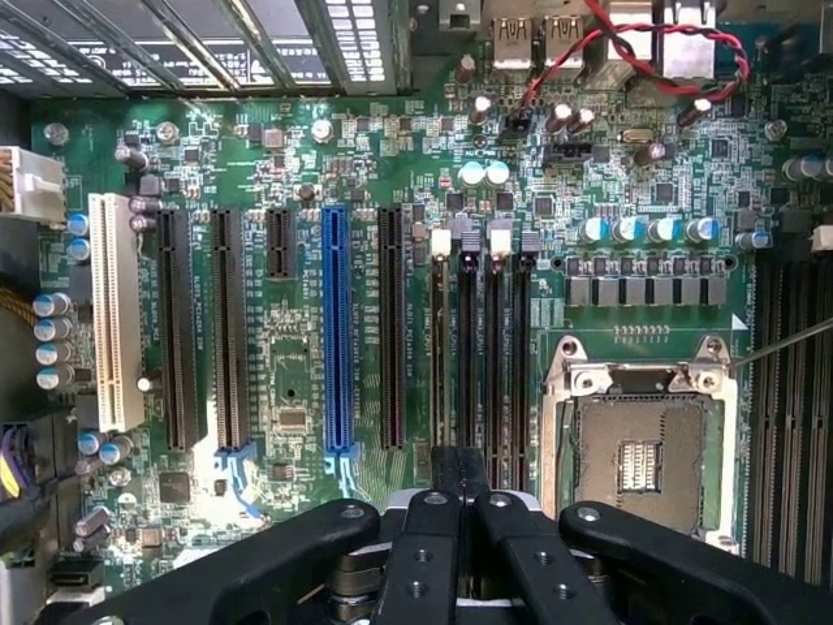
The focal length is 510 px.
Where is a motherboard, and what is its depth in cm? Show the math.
Location: (333, 287)
Edge pixels: (42, 335), (755, 290)
Size in the image = sqrt((755 - 42)^2 + (335 - 290)^2) = 714 px
Real size ≈ 27.3 cm
Distance from the camera = focal length * real size / size in the image = 510 * 27.3 / 714 = 19.5 cm
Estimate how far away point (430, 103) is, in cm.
19.3
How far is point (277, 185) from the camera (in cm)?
19.5
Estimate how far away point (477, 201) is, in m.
0.195
